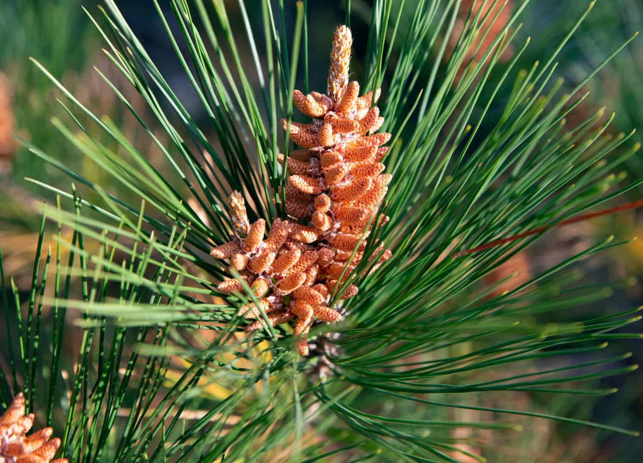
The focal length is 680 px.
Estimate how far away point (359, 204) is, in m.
0.183
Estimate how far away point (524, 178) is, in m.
0.179
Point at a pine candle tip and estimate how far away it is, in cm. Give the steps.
Location: (339, 63)
Endpoints: (335, 104), (344, 24)
Apparent size = sqrt((344 - 335)^2 + (104 - 24)^2) = 81 px
Real size: about 2.1 cm
Depth = focal length * real size / apparent size = 680 * 2.1 / 81 = 17.6 cm
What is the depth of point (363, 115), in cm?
18.2
